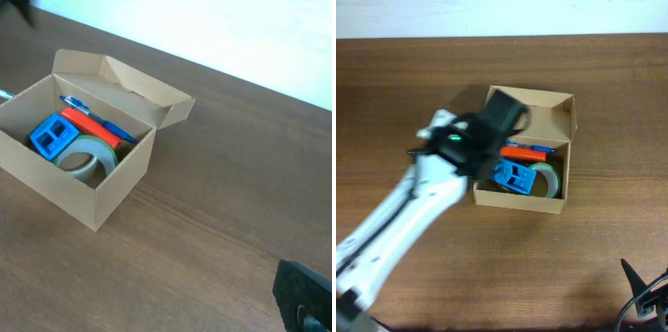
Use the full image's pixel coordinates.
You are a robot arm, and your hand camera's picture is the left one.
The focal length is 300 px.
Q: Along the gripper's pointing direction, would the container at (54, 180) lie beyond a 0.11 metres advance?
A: Yes.
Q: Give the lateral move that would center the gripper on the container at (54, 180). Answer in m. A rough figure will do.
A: Left 0.10 metres.
